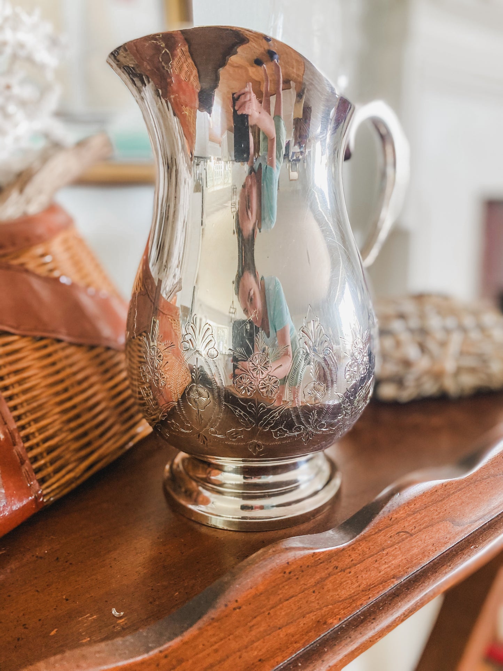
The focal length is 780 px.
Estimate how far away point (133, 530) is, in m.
0.346
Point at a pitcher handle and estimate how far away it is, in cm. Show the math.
Position in the image: (388, 171)
Endpoints: (371, 265), (383, 101)
Apparent size = √((383 - 371)² + (265 - 101)²) = 164 px
True size ≈ 8.4 cm
Depth = focal length · true size / apparent size = 780 · 8.4 / 164 = 40.0 cm
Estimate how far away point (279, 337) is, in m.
0.318
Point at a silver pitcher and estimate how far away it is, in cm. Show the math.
Position in the image: (253, 272)
Endpoints: (245, 31), (261, 526)
Apparent size = √((261 - 245)² + (526 - 31)²) = 495 px
True size ≈ 20.6 cm
Depth = focal length · true size / apparent size = 780 · 20.6 / 495 = 32.5 cm
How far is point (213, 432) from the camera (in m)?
0.330
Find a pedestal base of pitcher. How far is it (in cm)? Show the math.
Position in the image: (251, 490)
Endpoints: (165, 491), (337, 488)
Apparent size = √((337 - 165)² + (491 - 488)²) = 172 px
True size ≈ 7.7 cm
Depth = focal length · true size / apparent size = 780 · 7.7 / 172 = 34.9 cm
